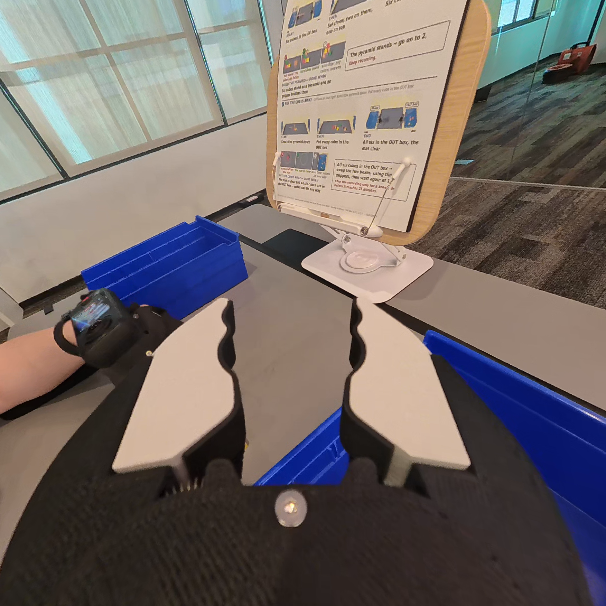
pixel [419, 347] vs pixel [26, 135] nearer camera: pixel [419, 347]
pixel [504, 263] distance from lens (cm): 159.0
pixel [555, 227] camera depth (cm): 175.4
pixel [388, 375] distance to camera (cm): 8.4
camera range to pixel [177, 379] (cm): 8.1
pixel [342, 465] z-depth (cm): 26.5
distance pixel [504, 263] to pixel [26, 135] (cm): 337.9
